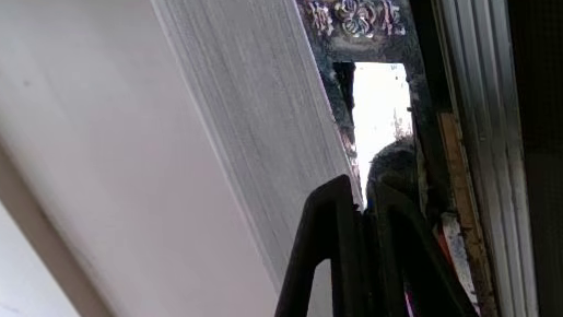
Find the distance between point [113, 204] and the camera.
about 74.2 cm
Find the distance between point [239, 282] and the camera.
about 67.9 cm
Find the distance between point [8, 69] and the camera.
about 69.2 cm
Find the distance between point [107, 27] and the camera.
about 54.3 cm
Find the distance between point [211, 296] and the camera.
about 73.5 cm
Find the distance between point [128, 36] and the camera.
about 53.3 cm
